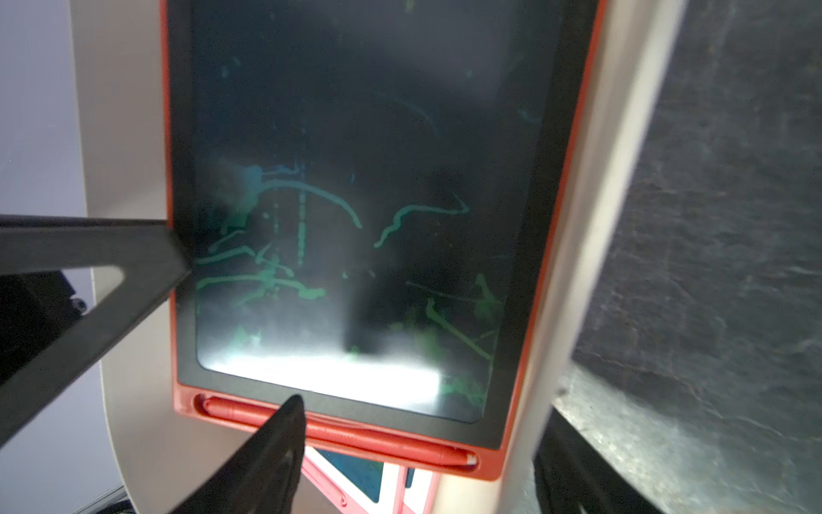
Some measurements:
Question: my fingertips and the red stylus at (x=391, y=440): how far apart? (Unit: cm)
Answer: 1.6cm

